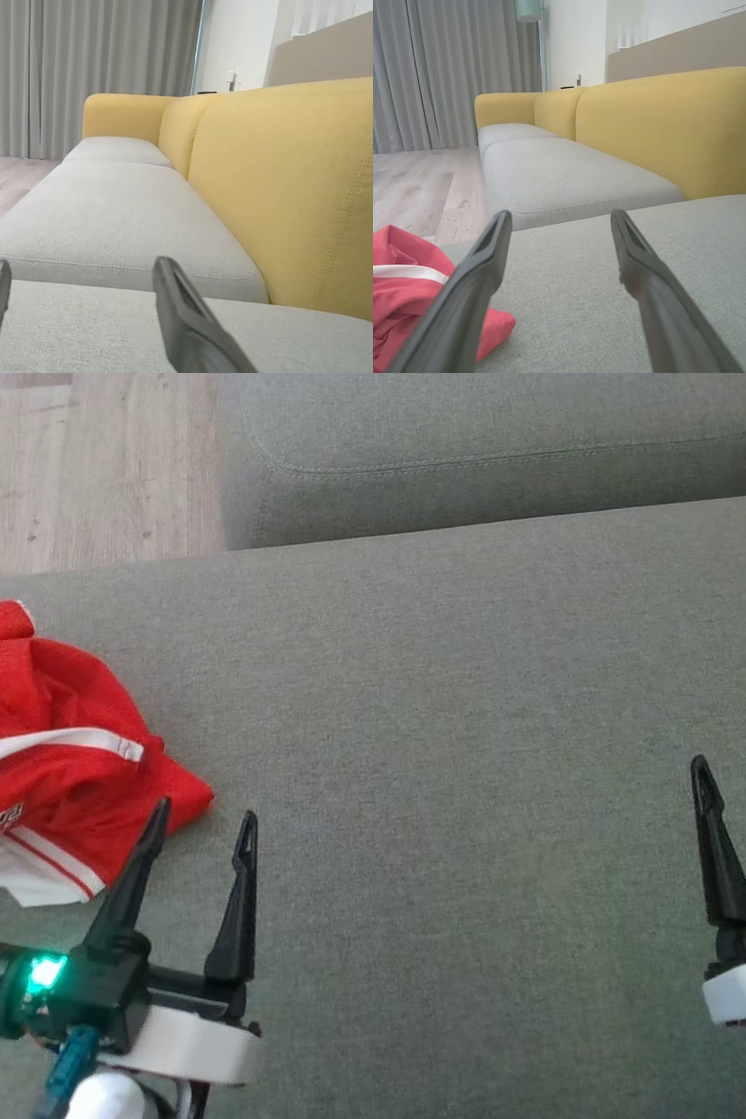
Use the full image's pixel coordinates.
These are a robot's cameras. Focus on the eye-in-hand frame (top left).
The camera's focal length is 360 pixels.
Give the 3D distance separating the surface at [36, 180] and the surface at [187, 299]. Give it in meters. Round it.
2.73 meters

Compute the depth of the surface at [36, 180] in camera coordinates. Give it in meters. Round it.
2.58 meters

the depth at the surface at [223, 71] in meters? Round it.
2.57 meters

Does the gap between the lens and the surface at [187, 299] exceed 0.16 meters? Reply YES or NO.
NO

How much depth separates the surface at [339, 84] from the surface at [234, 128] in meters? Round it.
0.38 meters

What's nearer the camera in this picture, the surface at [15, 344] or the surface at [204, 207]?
The surface at [15, 344]

